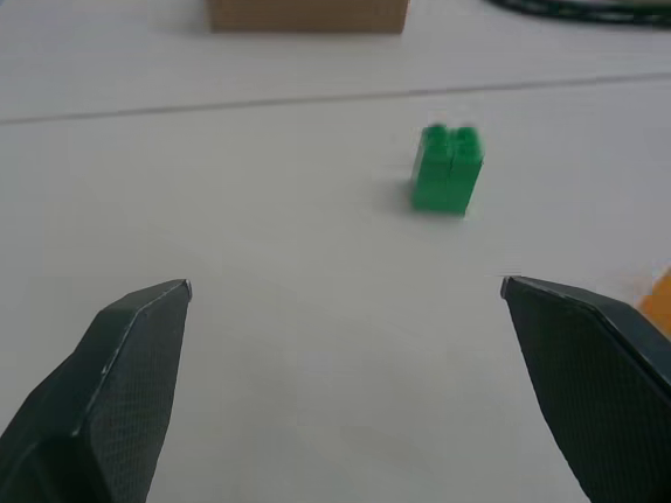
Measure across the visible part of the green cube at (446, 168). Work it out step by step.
True size ≈ 4.5 cm
Edge pixels: (441, 214), (452, 127)
Apparent size = √((452 - 441)² + (214 - 127)²) = 88 px
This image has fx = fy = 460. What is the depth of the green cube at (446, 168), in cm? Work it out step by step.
Distance from the camera = focal length · true size / apparent size = 460 · 4.5 / 88 = 23.5 cm
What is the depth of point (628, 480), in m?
0.063
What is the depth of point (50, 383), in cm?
6.1
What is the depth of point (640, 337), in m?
0.066
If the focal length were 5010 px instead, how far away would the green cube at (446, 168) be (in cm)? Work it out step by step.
Distance from the camera = focal length · true size / apparent size = 5010 · 4.5 / 88 = 256.2 cm
